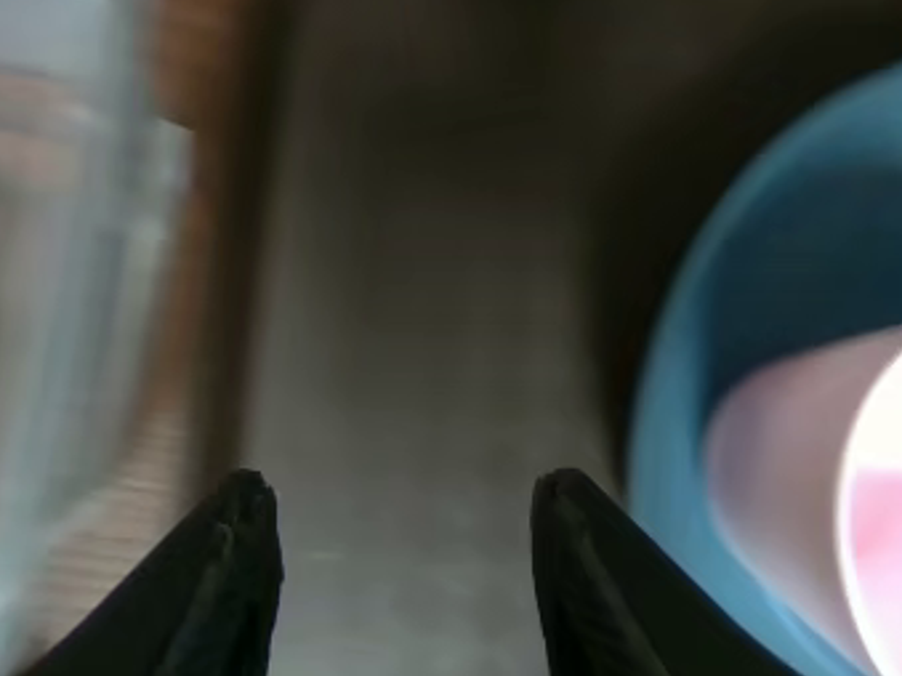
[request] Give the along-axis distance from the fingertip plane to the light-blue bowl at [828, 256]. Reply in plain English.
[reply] The gripper's remaining advance to be level with the light-blue bowl at [828, 256] is 5.1 inches.
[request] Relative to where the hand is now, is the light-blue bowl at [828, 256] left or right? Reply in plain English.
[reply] The light-blue bowl at [828, 256] is positioned to the gripper's right.
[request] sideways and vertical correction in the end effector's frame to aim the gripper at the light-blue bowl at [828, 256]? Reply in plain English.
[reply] The alignment correction needed for the light-blue bowl at [828, 256] in the gripper frame is 4.6 inches right and 1.6 inches down.
